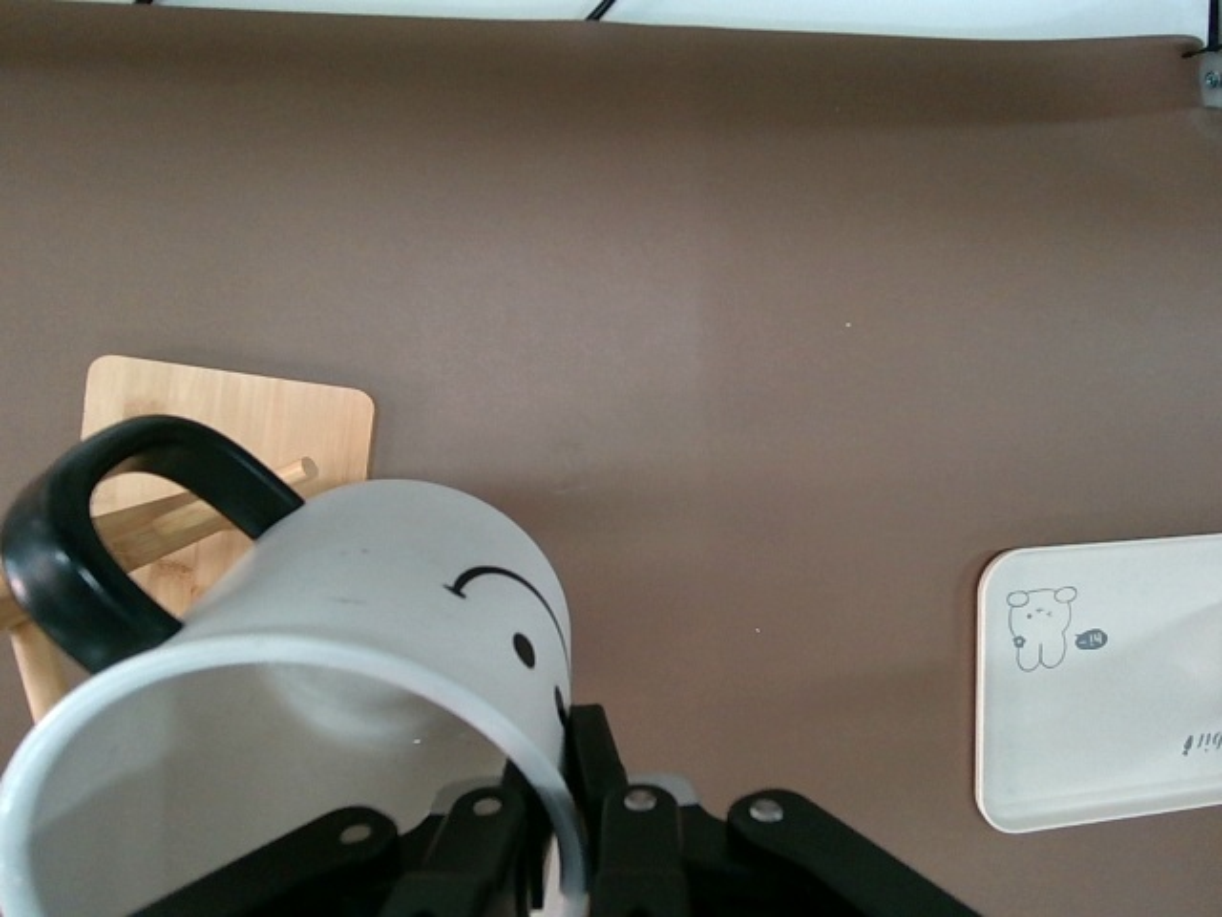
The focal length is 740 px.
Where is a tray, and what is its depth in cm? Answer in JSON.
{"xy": [1100, 635], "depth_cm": 56.4}
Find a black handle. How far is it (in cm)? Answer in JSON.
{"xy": [65, 577], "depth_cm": 11.2}
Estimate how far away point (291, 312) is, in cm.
44.7
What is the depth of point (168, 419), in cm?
14.6
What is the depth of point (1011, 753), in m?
0.56
